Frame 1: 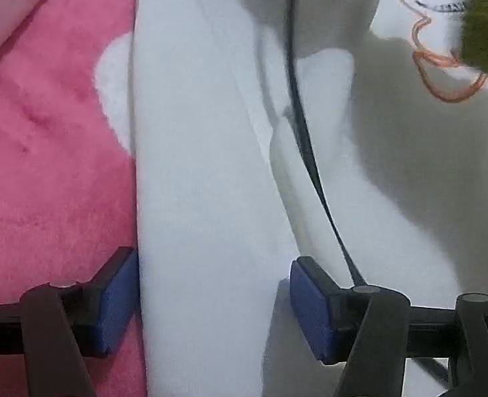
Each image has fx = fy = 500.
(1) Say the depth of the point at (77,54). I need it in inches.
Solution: 7.8 inches.
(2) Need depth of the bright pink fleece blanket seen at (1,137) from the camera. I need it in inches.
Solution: 6.5 inches.
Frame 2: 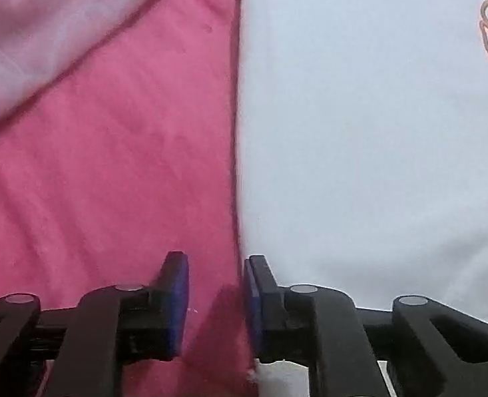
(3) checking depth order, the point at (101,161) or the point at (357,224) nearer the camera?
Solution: The point at (101,161).
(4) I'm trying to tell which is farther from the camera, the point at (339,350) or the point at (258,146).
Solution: The point at (258,146).
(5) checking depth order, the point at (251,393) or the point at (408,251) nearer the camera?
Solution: The point at (251,393).
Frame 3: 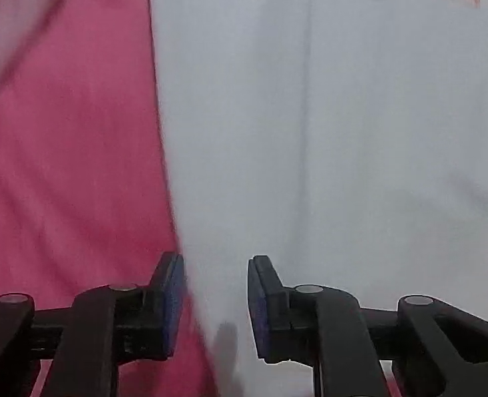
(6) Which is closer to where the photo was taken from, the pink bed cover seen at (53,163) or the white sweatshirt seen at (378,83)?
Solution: The pink bed cover.
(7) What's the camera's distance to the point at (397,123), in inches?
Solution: 11.5 inches.
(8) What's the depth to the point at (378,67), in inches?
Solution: 12.3 inches.
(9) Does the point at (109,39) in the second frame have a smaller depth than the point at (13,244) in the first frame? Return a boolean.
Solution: False
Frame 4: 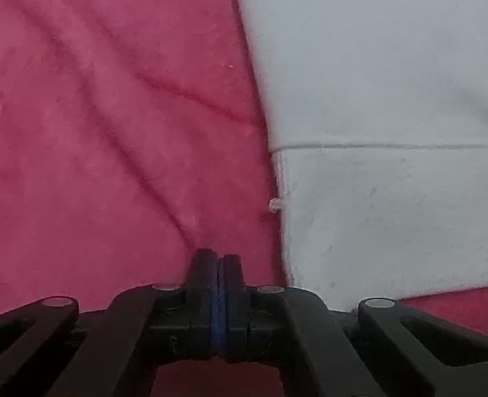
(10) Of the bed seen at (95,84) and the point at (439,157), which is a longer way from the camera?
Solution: The point at (439,157).
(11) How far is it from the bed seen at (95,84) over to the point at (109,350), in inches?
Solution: 4.1 inches.
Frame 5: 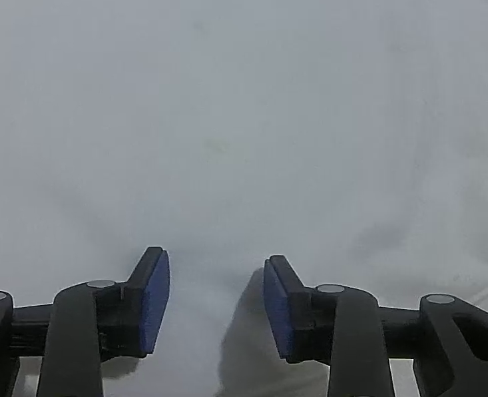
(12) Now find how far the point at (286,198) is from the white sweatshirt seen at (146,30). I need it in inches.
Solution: 3.3 inches.
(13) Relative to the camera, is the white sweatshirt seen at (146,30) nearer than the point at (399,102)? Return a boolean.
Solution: True
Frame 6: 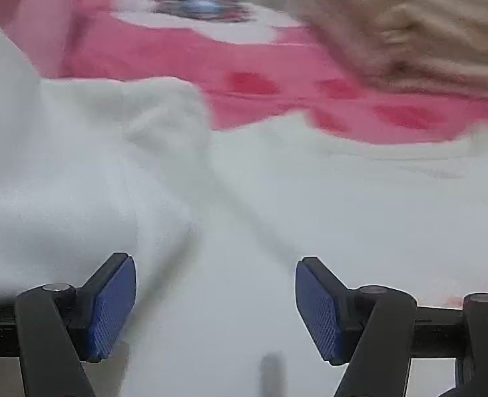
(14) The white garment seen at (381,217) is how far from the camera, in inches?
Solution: 11.2 inches.
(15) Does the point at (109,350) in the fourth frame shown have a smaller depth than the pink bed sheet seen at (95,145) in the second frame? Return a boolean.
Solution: True
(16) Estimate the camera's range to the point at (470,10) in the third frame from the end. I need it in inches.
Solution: 8.1 inches.
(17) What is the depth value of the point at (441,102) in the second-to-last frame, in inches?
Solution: 8.7 inches.
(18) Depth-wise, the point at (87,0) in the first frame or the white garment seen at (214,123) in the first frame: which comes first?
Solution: The white garment seen at (214,123) in the first frame.
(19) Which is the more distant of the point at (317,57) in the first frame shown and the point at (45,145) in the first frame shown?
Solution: The point at (317,57) in the first frame shown.
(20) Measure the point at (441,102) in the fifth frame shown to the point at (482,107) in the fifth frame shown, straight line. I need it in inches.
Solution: 1.2 inches.
